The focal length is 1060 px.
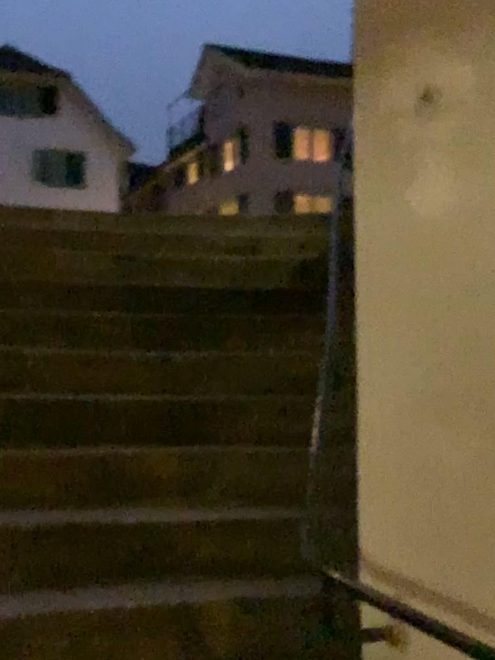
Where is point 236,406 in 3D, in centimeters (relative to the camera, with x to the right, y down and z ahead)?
(-4, 27, 376)

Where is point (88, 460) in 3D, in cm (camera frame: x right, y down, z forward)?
(-49, 41, 326)

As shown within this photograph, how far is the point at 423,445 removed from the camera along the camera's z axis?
161 cm

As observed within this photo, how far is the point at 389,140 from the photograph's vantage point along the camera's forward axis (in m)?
1.71

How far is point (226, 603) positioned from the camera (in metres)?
2.69

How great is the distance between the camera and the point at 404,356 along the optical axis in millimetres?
1658

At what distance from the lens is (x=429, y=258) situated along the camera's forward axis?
162 cm

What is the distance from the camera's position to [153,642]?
2.49 metres

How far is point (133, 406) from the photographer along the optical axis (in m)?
3.67

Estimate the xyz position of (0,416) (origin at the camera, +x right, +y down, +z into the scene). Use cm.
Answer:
(-81, 28, 342)

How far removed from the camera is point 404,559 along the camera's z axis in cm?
163

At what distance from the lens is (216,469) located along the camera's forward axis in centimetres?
332
